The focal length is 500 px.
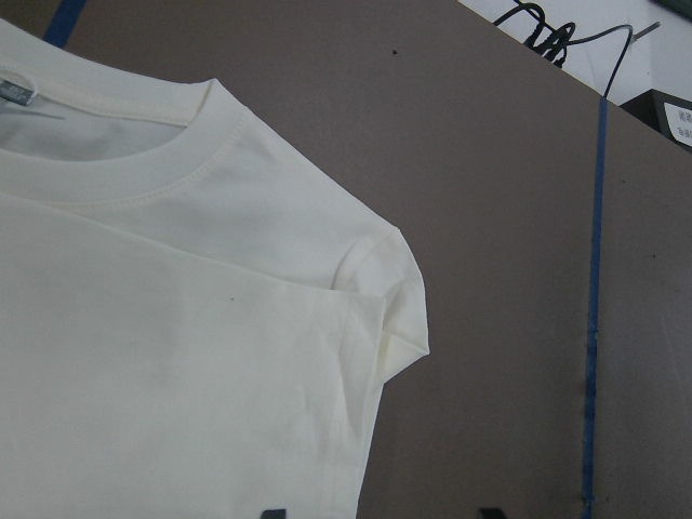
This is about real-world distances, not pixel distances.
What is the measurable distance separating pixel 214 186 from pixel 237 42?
3.74 inches

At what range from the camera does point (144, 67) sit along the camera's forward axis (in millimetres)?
274

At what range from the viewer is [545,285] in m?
0.378

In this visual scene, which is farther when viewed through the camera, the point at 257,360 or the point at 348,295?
the point at 348,295

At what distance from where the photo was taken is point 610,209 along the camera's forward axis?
434mm

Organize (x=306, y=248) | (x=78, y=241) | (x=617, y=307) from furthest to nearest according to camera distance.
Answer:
(x=617, y=307) > (x=306, y=248) > (x=78, y=241)

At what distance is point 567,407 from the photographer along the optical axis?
36.1 centimetres

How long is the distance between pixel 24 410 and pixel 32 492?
0.113 ft

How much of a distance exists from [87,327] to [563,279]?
0.328 meters

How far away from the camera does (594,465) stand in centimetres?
36.0

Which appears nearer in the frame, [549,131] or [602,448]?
[602,448]

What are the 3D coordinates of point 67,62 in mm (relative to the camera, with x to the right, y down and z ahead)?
(-143, -103, 257)

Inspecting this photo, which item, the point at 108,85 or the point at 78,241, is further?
the point at 108,85

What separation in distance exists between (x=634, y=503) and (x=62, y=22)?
484 millimetres

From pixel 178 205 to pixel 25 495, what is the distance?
0.147 meters

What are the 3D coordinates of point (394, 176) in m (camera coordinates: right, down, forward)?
(0.032, -0.057, 0.336)

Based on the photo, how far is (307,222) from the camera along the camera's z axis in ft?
0.982

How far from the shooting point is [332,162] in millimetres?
316

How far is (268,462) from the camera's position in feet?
0.847

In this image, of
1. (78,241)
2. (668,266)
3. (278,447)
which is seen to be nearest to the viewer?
(78,241)

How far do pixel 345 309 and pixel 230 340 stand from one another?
0.070 m

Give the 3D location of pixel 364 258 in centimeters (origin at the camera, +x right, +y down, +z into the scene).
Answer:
(1.1, -0.2, 31.2)

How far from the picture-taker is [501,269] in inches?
14.22
